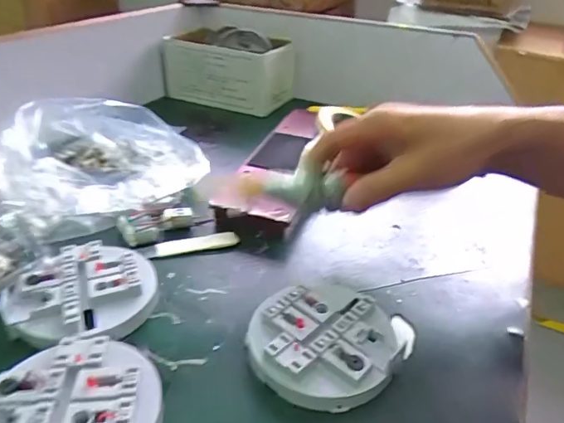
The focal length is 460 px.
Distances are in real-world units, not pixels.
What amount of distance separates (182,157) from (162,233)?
0.130 m

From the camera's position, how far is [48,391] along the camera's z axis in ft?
0.891

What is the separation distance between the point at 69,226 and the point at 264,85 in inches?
14.99

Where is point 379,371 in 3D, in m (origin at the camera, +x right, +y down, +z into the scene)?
(0.063, 0.104, 0.300)

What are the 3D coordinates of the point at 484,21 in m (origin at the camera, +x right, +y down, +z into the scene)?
(0.625, -0.584, 1.427)

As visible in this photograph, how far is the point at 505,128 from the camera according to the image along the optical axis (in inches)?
13.81

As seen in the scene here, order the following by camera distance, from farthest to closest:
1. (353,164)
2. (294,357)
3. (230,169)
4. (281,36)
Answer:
(281,36)
(230,169)
(353,164)
(294,357)

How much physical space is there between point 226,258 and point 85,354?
6.08 inches

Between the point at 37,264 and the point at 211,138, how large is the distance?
329mm

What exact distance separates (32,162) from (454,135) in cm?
37.3

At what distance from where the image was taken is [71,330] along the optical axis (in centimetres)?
31.6

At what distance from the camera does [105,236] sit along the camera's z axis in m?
0.444

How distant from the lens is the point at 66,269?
0.365 meters

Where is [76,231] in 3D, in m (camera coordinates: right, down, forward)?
(-0.193, 0.019, 0.438)

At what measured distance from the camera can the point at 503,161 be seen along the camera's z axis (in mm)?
363

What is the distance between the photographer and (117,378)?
0.923ft

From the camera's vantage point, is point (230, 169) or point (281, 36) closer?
point (230, 169)

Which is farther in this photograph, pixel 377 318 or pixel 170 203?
pixel 170 203

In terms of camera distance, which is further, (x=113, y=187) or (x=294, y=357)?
(x=113, y=187)

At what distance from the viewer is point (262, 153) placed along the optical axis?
0.544m

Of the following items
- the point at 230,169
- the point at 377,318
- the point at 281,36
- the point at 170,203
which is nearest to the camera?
the point at 377,318

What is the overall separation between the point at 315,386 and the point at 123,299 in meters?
0.156

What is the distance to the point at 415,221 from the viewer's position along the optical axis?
482mm
